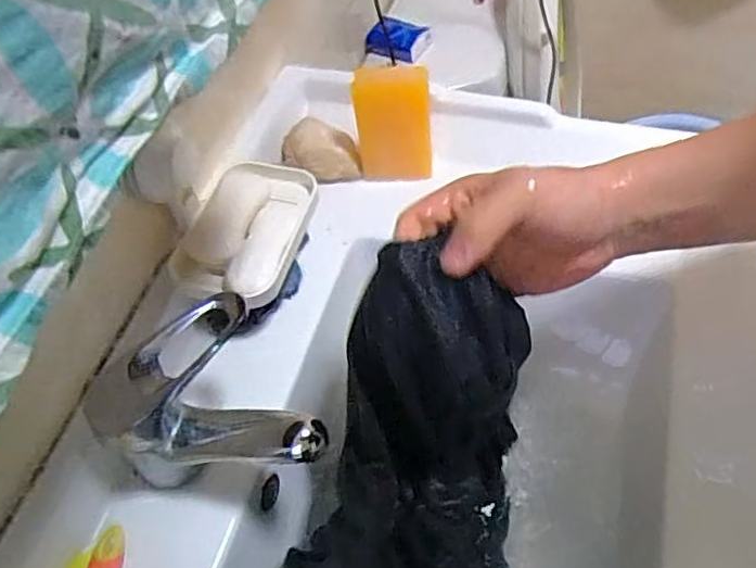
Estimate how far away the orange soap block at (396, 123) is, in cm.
57.1
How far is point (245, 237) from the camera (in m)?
0.494
